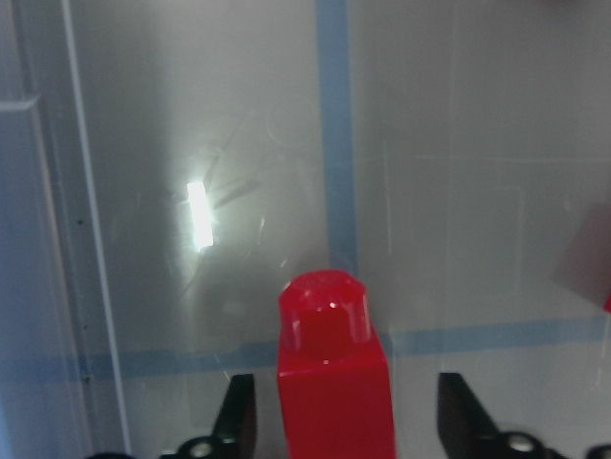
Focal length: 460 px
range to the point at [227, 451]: 11.1cm.
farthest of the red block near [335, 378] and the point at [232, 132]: The point at [232, 132].
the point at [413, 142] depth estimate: 15.0cm.
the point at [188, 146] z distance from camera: 14.7cm.
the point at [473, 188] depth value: 15.4cm.
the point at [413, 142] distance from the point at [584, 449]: 14.1cm.
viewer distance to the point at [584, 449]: 17.8cm.
